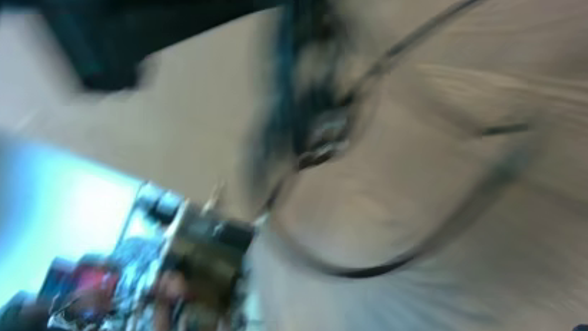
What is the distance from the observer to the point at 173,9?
0.534 feet

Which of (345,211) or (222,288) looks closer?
(345,211)

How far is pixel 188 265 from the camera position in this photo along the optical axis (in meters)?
3.672

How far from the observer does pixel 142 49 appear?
172 millimetres

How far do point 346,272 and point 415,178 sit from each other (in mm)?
133

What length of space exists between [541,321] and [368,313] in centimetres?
19.6

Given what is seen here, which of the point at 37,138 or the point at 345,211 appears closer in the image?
the point at 345,211

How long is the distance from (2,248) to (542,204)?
4158 millimetres

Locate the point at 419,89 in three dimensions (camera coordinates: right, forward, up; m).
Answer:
(0.142, 0.512, 0.085)

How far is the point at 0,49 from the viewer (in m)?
0.779

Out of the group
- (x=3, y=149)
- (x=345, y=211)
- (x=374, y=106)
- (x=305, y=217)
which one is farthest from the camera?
(x=3, y=149)

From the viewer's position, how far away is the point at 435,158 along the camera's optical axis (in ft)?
1.401

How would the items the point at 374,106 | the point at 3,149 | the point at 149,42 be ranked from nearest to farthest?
the point at 149,42 → the point at 374,106 → the point at 3,149

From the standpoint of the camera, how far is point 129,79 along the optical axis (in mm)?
182

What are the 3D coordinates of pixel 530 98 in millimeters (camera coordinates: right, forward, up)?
(179, 337, 51)

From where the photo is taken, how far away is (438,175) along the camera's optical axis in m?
0.411

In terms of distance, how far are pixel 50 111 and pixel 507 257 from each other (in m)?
0.766

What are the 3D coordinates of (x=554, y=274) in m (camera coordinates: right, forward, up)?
(0.153, 0.257, -0.064)

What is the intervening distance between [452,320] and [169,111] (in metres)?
0.656

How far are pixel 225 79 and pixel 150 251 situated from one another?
3.067 metres

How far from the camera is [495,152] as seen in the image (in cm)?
35.0

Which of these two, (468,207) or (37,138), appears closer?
(468,207)

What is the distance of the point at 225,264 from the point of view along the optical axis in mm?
3722
